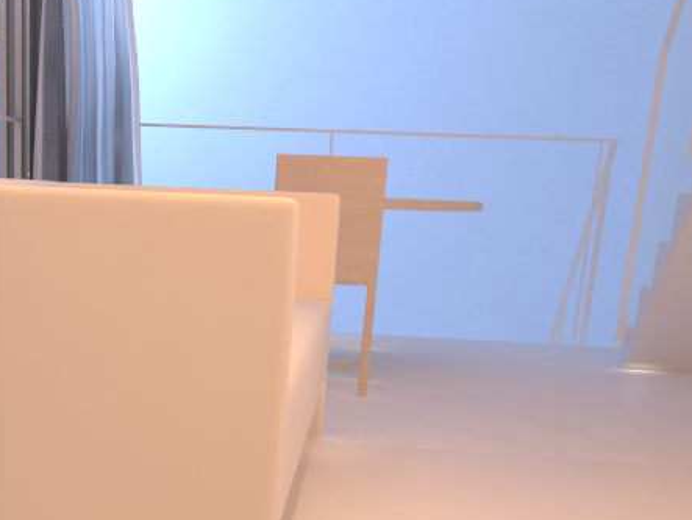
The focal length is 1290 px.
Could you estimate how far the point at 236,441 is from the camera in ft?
3.31

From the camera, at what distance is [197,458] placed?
1009 millimetres

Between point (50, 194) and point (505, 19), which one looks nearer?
point (50, 194)

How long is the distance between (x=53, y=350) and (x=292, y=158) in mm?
1427

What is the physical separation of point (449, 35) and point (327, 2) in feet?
2.74

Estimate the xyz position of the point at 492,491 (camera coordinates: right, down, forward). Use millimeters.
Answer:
(192, 292, 1685)

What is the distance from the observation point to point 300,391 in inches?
48.2

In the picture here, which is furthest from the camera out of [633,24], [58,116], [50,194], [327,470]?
[633,24]

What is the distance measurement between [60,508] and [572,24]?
8.80 metres

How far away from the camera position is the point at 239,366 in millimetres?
1006

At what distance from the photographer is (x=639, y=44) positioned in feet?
31.2

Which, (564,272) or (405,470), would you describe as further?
(564,272)

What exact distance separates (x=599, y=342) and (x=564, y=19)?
6.86 feet

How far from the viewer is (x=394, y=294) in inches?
379

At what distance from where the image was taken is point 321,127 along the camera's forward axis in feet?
31.4

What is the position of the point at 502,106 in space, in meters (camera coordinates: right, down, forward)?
(1.01, -0.93, 9.55)

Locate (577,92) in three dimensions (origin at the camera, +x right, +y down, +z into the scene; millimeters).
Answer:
(1483, -996, 9529)

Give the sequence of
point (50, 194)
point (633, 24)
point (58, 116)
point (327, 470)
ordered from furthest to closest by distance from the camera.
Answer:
point (633, 24) → point (58, 116) → point (327, 470) → point (50, 194)

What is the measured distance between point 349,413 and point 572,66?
756 centimetres

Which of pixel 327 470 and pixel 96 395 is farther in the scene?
pixel 327 470

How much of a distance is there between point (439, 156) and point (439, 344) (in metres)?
6.27

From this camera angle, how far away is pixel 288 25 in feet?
31.4

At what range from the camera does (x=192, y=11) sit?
31.4 ft
